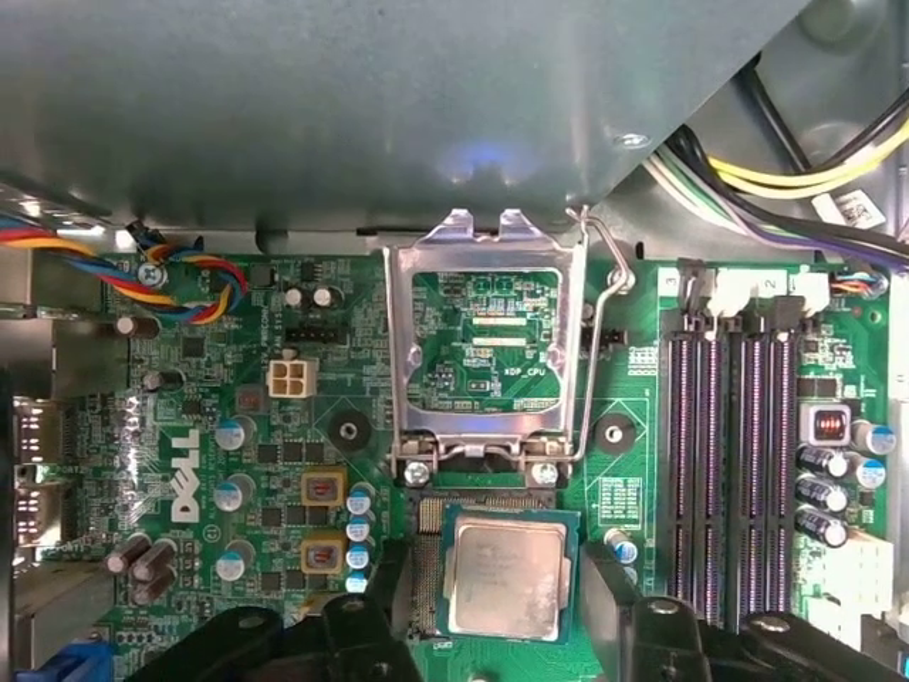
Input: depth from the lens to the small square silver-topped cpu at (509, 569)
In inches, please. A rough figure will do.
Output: 6 in.
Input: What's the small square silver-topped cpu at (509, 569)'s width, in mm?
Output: 34 mm.
